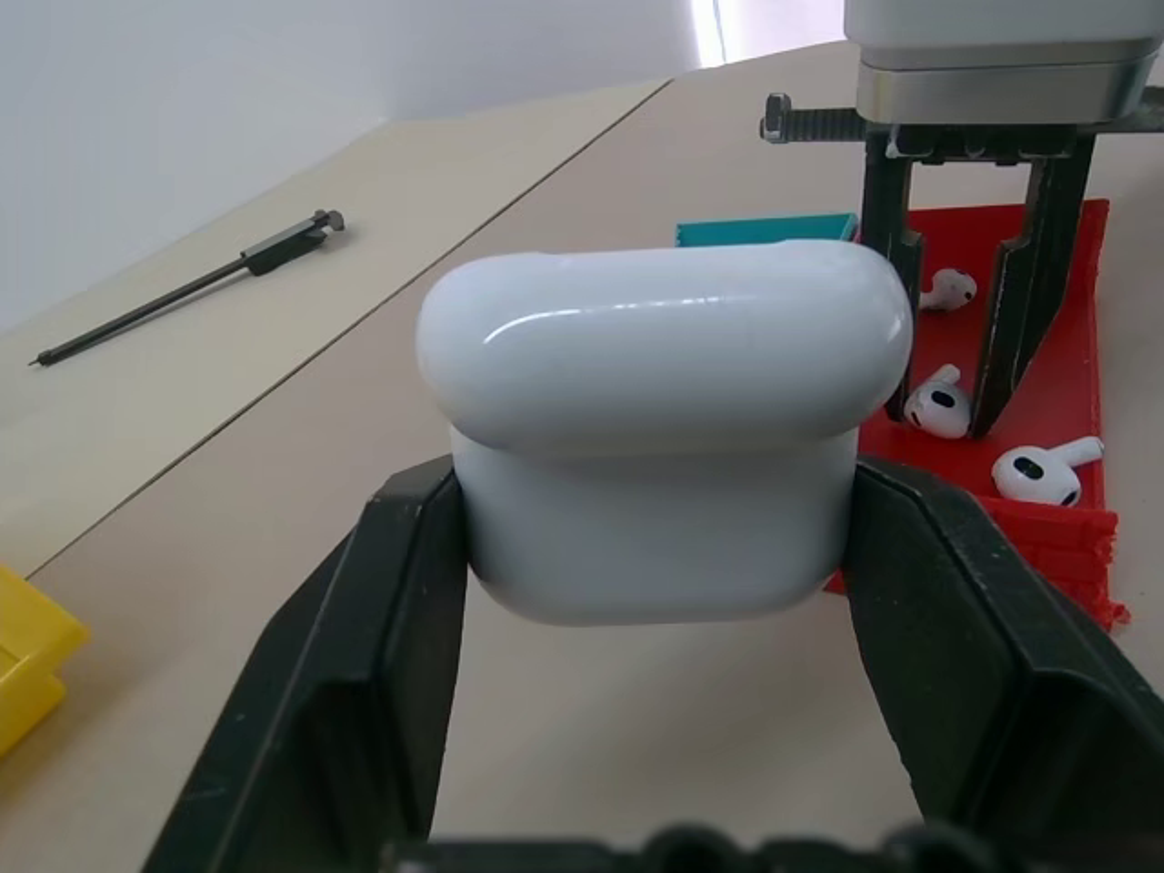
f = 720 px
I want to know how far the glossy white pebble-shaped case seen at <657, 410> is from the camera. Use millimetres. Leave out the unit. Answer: 71
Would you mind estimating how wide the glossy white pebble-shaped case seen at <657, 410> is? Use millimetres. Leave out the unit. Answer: 46
